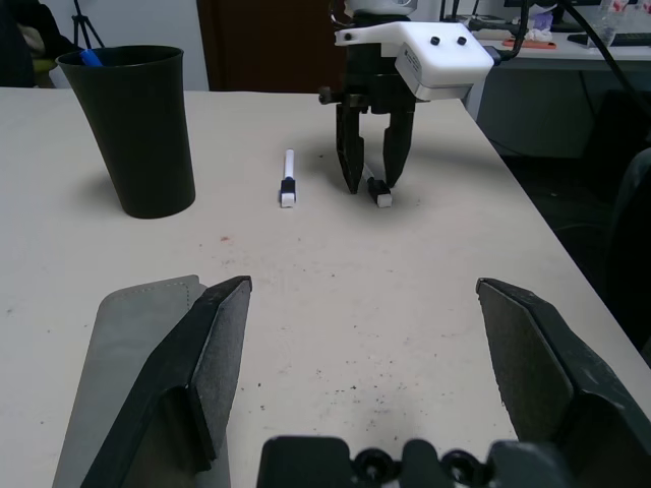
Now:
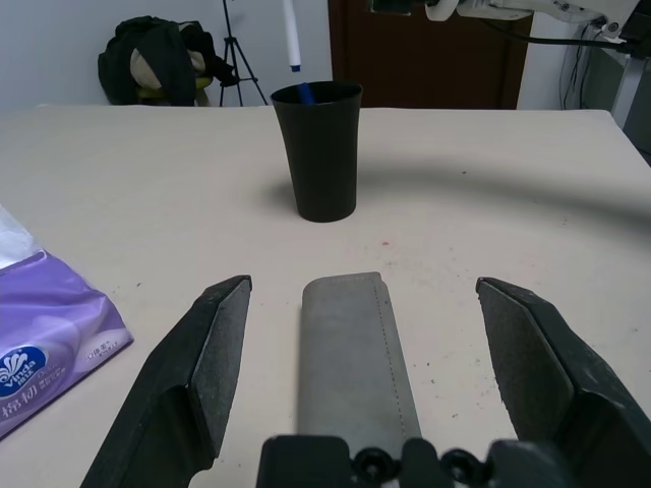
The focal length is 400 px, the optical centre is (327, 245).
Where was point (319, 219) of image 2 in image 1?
[148, 214]
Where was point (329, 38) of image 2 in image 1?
[198, 25]
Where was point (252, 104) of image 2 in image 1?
hidden
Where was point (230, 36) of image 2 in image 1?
[79, 14]
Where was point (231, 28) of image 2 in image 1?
[80, 7]
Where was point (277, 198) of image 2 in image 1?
[99, 193]
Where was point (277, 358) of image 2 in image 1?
[54, 406]
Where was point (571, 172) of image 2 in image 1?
[425, 154]
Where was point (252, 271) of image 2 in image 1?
[44, 287]
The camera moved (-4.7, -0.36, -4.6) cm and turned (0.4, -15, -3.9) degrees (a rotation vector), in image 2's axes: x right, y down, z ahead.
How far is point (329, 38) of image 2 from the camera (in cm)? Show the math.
Same point in image 1: (198, 25)
Lens distortion: small
Without the rotation = (198, 25) rotated by (-0.4, 15, 3.9) degrees = (321, 33)
Shift in x = 321 − 329 = -8 px, too small to triangulate
Depth by eye ≈ 210.4 cm
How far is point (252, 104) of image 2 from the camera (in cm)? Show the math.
Same point in image 1: hidden, so can't triangulate
Depth by eye ≈ 241.6 cm
